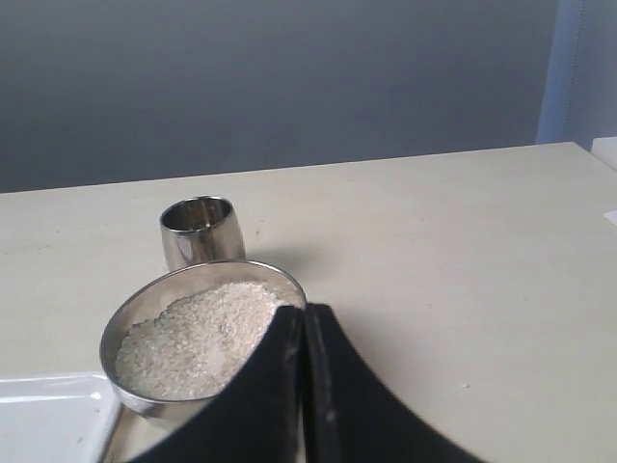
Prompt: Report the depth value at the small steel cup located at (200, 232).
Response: 41.1 cm

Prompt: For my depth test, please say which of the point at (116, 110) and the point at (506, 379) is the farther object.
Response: The point at (116, 110)

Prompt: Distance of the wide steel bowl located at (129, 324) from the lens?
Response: 34.4 cm

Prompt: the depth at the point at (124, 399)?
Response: 28.3 cm

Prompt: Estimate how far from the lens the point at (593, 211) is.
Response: 52.2 cm

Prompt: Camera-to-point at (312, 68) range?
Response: 86.6 cm

